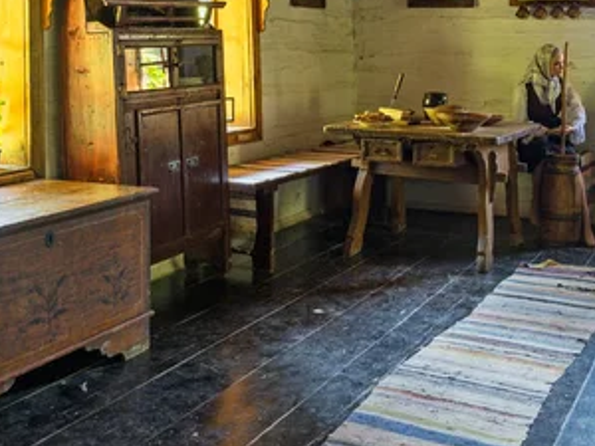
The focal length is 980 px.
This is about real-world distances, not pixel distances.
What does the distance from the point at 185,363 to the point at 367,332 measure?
991 millimetres

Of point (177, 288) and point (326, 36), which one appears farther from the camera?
point (326, 36)

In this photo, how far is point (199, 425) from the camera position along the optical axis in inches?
154

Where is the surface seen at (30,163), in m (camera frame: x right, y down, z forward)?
(-1.41, -0.32, 5.27)

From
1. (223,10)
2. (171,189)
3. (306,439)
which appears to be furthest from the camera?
(223,10)

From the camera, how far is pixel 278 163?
7.05 m

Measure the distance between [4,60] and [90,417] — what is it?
7.10ft

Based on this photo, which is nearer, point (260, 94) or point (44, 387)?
point (44, 387)

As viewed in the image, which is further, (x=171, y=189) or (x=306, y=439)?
(x=171, y=189)

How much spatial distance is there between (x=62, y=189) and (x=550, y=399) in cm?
249

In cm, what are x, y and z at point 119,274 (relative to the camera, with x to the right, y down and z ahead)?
(-82, 24, 462)

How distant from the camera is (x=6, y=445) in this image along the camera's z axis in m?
3.79

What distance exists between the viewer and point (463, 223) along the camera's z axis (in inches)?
318

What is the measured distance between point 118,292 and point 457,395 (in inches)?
64.4

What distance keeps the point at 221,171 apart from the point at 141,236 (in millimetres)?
1403

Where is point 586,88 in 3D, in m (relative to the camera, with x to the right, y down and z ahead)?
(2.38, -1.11, 7.95)

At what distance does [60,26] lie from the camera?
531cm

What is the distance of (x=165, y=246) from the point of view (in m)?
5.57

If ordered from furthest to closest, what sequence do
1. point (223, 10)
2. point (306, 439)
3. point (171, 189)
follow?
1. point (223, 10)
2. point (171, 189)
3. point (306, 439)

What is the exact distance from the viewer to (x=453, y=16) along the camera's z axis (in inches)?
329

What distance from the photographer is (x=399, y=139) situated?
6428 millimetres

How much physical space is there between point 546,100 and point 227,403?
4309mm

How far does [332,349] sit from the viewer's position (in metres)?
4.78
